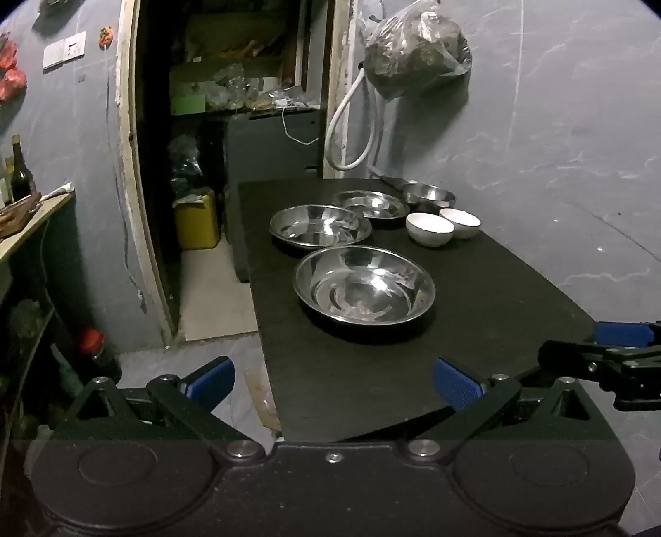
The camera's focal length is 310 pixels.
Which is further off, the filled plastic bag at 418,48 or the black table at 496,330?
the filled plastic bag
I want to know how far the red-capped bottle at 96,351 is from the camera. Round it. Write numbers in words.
ninety centimetres
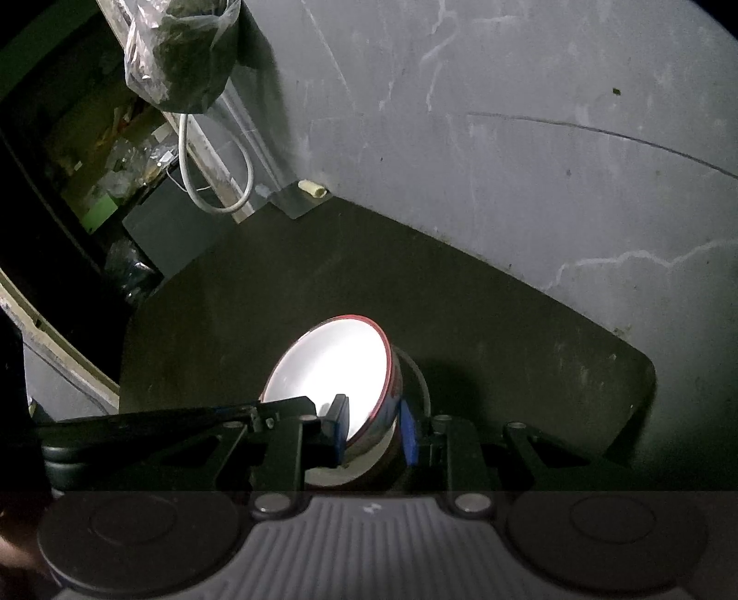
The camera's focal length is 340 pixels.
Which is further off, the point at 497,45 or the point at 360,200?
the point at 360,200
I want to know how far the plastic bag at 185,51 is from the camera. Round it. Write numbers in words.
thirty centimetres
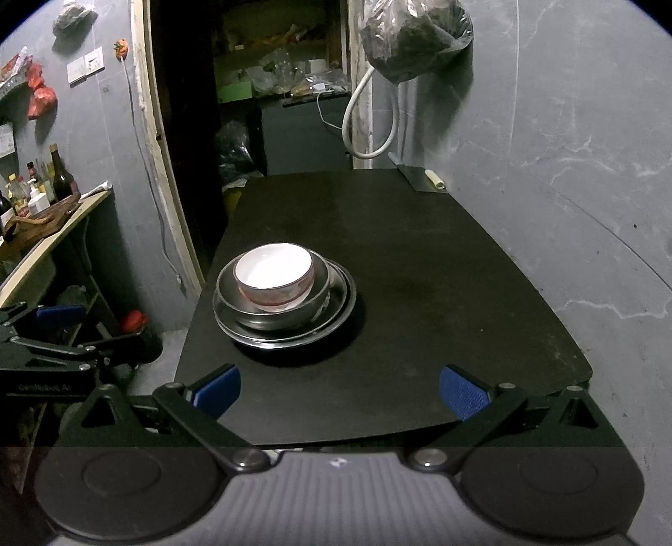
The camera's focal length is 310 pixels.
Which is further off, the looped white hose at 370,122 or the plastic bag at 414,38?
the looped white hose
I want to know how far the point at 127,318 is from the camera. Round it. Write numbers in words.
one hundred thirteen centimetres
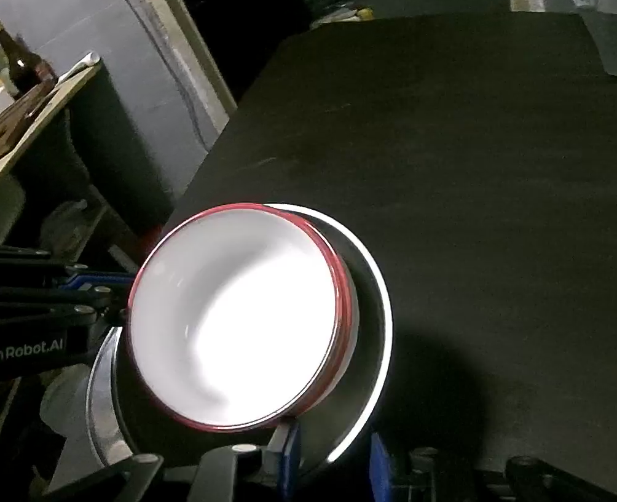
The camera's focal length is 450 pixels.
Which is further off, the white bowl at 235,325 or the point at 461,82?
the point at 461,82
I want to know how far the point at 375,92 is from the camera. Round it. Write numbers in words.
forty-four centimetres
